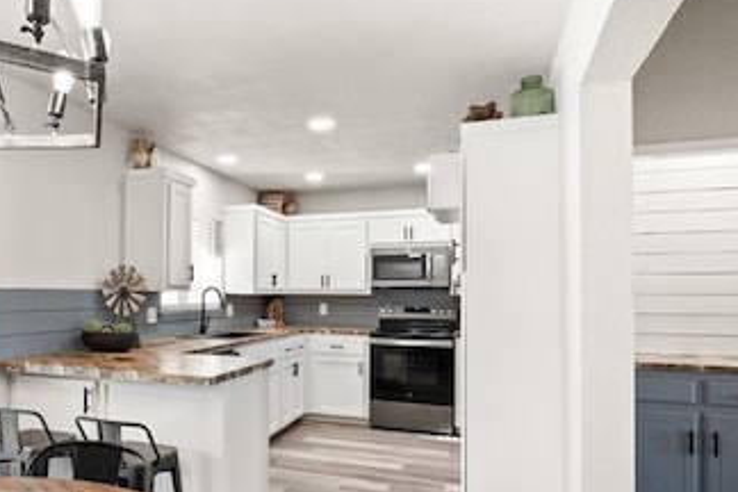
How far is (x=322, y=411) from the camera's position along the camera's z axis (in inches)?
233

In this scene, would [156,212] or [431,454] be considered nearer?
[156,212]

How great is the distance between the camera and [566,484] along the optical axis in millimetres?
2766

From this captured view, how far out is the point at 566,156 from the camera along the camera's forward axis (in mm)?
2823

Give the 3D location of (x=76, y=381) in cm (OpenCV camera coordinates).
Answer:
(-143, 66, 271)

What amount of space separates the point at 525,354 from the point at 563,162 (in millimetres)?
851

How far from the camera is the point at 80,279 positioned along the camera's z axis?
140 inches

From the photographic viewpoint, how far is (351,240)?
20.9 feet

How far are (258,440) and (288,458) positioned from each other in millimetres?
1757

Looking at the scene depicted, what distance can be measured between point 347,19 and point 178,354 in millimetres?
1971

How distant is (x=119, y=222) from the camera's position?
13.2 feet

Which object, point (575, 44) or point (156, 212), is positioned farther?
point (156, 212)

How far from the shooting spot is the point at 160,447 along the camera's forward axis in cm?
249

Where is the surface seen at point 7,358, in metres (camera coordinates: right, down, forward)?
(-1.91, 0.59, 2.87)

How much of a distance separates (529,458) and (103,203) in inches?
114

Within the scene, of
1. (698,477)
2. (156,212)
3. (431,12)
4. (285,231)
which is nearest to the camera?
(431,12)

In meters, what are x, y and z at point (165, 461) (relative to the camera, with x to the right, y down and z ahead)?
(-0.84, 0.89, 2.34)

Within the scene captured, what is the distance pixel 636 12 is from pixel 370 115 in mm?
2394

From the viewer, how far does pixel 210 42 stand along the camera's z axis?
2866 mm

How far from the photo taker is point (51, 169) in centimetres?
330

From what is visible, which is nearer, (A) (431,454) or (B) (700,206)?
(B) (700,206)

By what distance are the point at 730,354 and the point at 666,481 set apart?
0.81m

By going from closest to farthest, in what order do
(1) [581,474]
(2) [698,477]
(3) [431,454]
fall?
1. (1) [581,474]
2. (2) [698,477]
3. (3) [431,454]
